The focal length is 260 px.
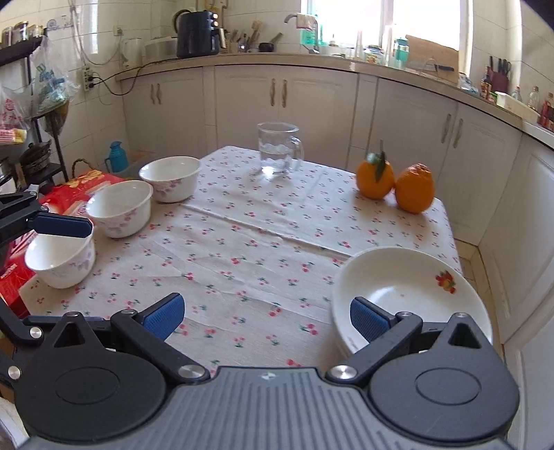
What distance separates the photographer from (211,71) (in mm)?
1161

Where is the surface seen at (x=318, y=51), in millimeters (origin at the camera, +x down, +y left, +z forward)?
(-1123, -301, 1239)

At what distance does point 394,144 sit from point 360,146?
6.45 inches

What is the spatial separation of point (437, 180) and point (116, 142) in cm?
190.4

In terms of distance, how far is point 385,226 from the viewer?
0.396m

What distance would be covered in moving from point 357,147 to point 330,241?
93.5 cm

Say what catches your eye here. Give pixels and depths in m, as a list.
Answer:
- jug (277, 149): 0.483 m

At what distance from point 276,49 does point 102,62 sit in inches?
47.12

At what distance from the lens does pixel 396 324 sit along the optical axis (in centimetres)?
8.3

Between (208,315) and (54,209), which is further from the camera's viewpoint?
(54,209)

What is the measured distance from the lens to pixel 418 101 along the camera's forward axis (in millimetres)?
866

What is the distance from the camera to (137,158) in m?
1.598

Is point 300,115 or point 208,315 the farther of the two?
point 300,115

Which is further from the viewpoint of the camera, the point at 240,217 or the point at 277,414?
the point at 240,217

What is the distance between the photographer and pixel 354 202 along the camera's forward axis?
452 millimetres

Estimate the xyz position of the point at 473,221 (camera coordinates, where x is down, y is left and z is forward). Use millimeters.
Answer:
(-87, -1060, 1021)

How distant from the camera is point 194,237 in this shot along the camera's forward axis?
353mm

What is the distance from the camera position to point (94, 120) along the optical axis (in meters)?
1.338
